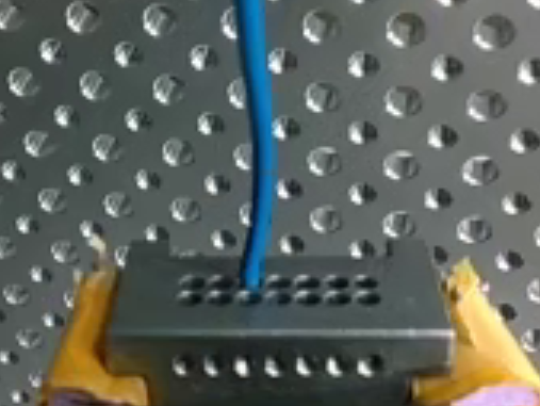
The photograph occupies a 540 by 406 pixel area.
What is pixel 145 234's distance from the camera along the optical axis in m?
0.282

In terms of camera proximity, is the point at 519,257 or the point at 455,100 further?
the point at 519,257

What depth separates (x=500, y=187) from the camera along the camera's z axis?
0.819ft

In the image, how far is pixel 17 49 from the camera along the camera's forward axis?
24.8 centimetres

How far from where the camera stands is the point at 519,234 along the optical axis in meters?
0.258

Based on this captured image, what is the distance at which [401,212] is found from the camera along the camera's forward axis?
261 millimetres

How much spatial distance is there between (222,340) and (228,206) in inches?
6.19

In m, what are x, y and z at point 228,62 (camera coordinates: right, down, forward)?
(-0.010, -0.035, 0.239)

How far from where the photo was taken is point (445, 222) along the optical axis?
0.854 ft

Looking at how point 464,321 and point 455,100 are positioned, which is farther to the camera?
point 455,100

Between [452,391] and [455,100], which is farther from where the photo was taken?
[455,100]

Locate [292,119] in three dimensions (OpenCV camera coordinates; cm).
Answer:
(0.6, -2.1, 24.8)

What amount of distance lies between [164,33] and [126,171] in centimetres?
4.7

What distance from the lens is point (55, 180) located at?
0.901 ft

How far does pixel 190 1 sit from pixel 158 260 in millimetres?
118

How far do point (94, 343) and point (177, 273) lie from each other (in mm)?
14

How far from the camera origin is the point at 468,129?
24.0 centimetres

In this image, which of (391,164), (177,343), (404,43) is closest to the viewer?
(177,343)

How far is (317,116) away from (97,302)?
0.128 m

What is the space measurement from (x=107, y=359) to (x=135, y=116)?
14.9cm

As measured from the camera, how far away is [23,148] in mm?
269

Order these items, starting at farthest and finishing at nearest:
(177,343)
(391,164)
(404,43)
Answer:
(391,164) → (404,43) → (177,343)

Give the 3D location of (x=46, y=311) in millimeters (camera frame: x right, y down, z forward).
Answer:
(-72, 35, 311)
